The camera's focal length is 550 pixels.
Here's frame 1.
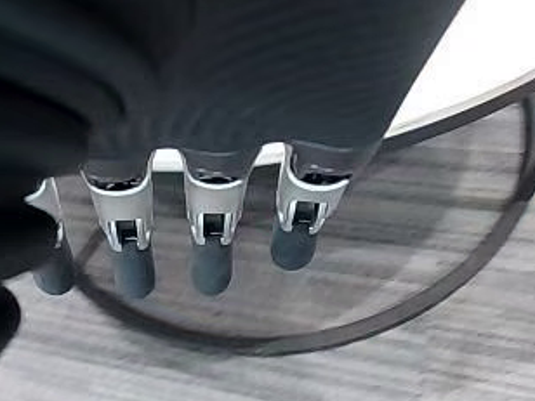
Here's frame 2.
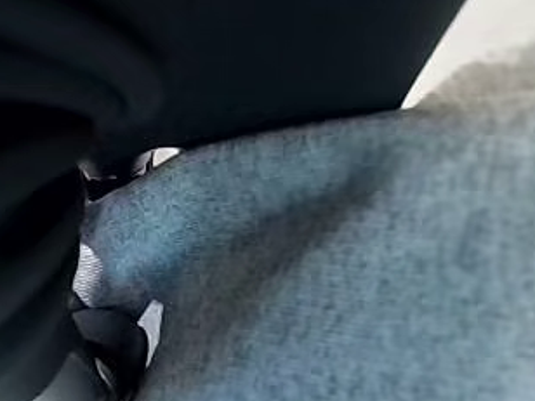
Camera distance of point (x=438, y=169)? I'd estimate 9.2 centimeters.
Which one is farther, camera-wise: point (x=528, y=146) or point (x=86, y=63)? Point (x=528, y=146), it's more distant.
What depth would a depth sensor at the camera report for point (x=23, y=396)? The camera is 7.0 centimeters from point (x=23, y=396).
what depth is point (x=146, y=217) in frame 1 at I'd say 15.6 centimeters.
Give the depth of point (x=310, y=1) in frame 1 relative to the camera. Around 6.8 centimeters.
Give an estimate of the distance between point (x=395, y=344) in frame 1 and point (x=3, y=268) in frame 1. ~62.7 centimeters
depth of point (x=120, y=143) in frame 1 The camera is 9.5 centimeters from point (x=120, y=143) in frame 1.
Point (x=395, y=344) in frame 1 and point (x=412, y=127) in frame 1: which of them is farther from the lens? That would be point (x=395, y=344) in frame 1.
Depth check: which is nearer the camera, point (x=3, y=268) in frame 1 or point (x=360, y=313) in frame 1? Point (x=3, y=268) in frame 1 is in front.
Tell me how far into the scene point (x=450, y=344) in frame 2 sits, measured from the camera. Estimated at 9.0 centimeters.
